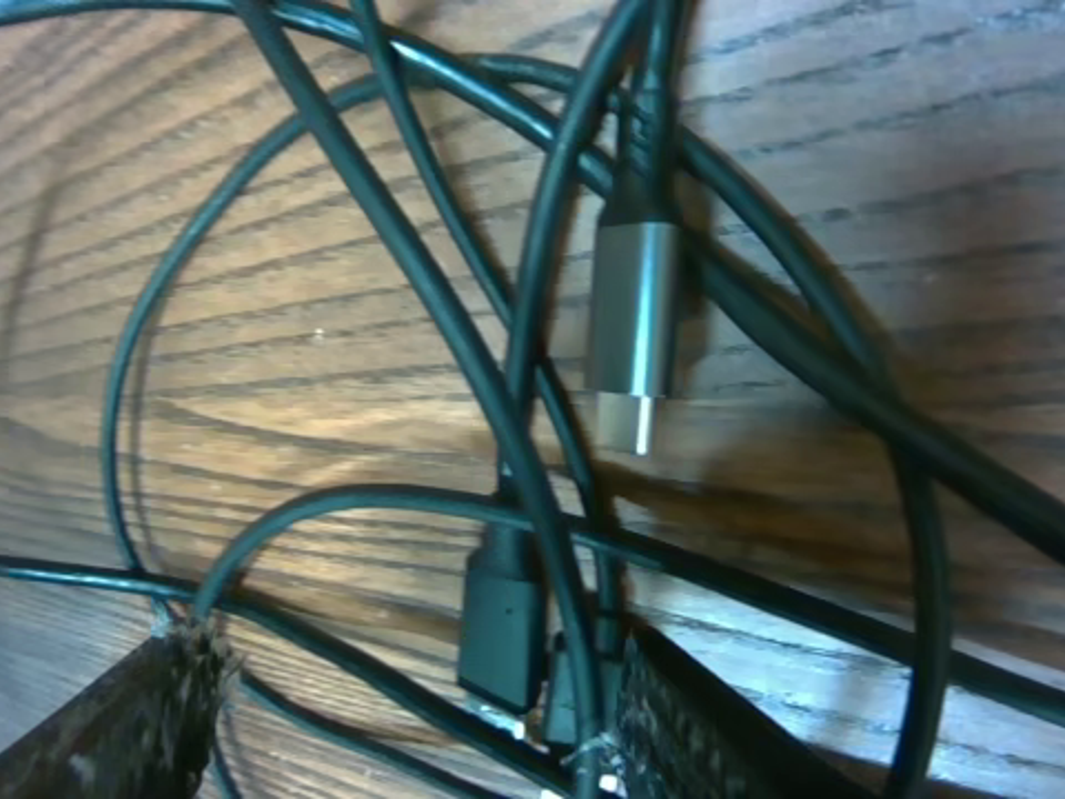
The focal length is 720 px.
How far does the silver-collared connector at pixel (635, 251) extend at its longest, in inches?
I make the silver-collared connector at pixel (635, 251) about 1.2 inches.
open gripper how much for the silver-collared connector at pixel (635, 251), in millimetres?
Probably around 11 millimetres.
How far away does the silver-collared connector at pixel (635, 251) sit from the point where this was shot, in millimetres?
About 91 millimetres from the camera.
